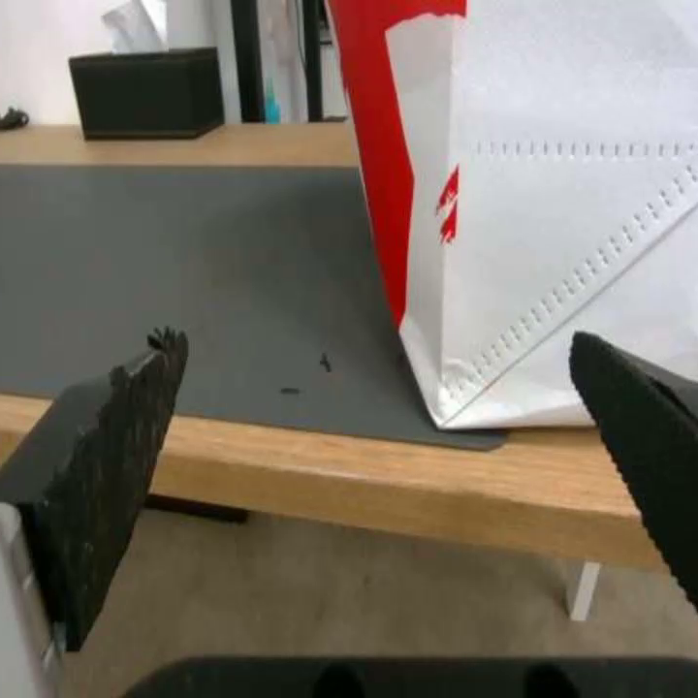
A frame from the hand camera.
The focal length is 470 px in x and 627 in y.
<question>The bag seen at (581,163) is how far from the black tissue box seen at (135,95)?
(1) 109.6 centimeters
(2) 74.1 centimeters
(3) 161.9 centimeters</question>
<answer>2</answer>
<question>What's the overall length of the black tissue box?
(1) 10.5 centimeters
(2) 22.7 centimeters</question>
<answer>2</answer>
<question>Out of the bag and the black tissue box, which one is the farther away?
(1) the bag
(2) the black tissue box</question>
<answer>2</answer>
